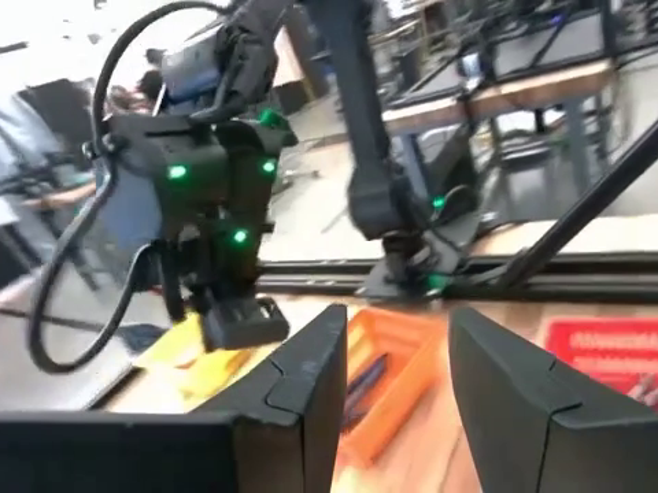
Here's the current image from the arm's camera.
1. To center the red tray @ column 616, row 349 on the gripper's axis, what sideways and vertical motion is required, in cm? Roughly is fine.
The alignment correction needed for the red tray @ column 616, row 349 in the tool frame is 20 cm to the right and 15 cm down.
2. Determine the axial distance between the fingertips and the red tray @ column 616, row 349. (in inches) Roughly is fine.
The forward distance from the fingertips along the gripper's axis to the red tray @ column 616, row 349 is 9 in.
